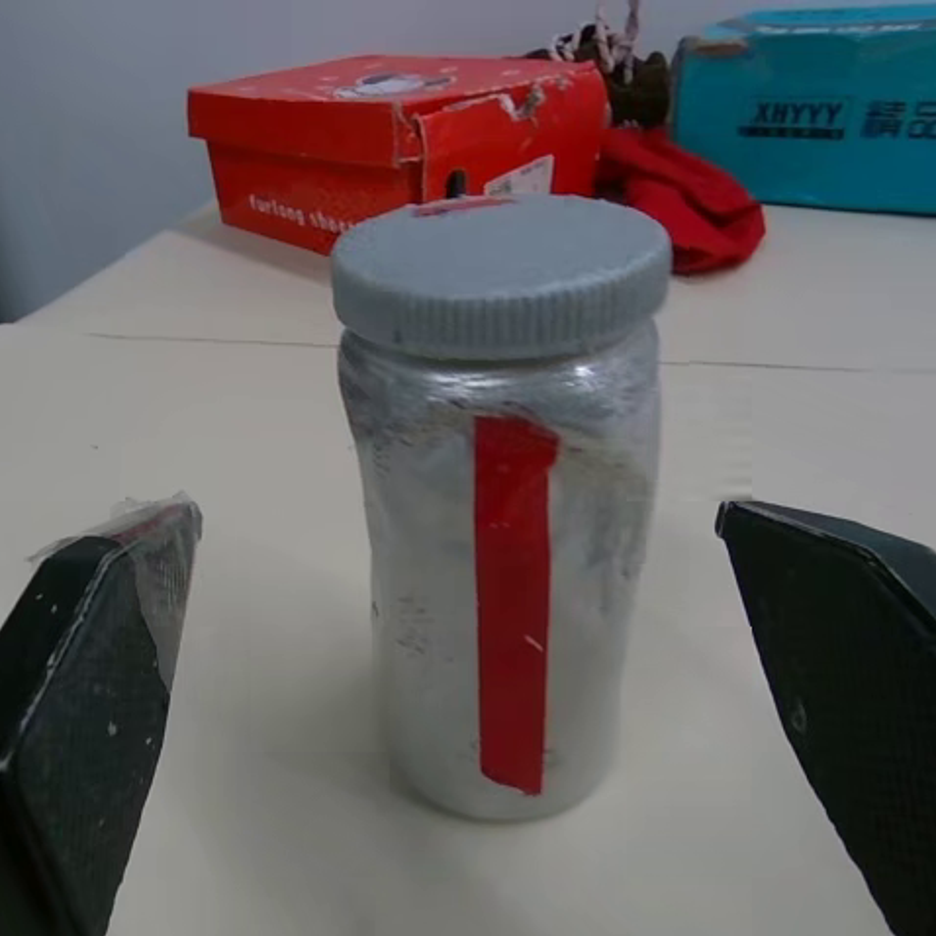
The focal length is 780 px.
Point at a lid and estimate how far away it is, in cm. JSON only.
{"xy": [500, 271], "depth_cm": 10.3}
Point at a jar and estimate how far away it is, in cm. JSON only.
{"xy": [504, 510], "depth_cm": 11.2}
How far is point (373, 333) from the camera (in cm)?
10.6
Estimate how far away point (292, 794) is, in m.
0.15
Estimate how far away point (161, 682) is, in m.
0.08
